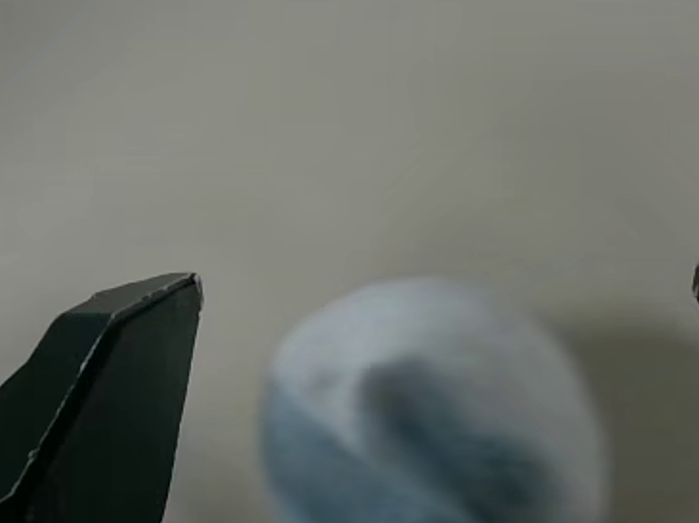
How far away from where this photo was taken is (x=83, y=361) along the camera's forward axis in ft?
0.23

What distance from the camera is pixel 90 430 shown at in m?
0.07

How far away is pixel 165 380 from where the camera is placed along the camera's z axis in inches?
3.62

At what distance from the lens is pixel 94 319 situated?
0.08 meters

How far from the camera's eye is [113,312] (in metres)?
0.08

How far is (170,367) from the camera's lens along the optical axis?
0.10 meters

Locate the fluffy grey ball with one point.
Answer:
(432,449)

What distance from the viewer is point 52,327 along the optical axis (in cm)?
7.7
